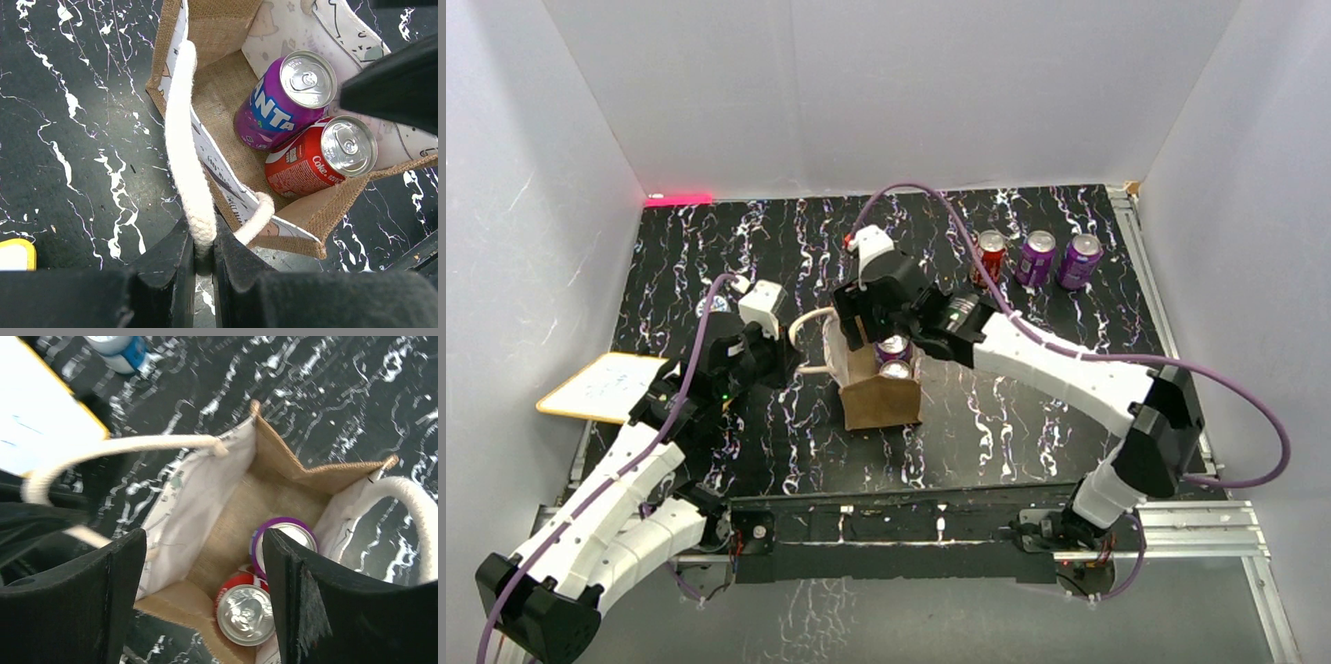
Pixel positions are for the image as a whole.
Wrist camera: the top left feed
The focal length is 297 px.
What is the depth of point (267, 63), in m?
0.34
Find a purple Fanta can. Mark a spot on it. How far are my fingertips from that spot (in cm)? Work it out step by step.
Where the fingertips would meet: at (203, 220), depth ≈ 14.9 cm
Purple Fanta can: at (287, 98), depth ≈ 24.3 cm
Forward = object depth - fingertip depth = 24.3 - 14.9 = 9.4 cm
Right of the fingertips ≈ 6.8 cm
Down from the fingertips ≈ -8.9 cm
Distance = √(forward² + right² + down²) = √(9.4² + 6.8² + (-8.9)²) = 14.6 cm
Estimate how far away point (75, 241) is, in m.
0.30
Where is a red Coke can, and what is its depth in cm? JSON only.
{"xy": [323, 157], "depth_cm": 24.1}
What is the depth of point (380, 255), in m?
0.36
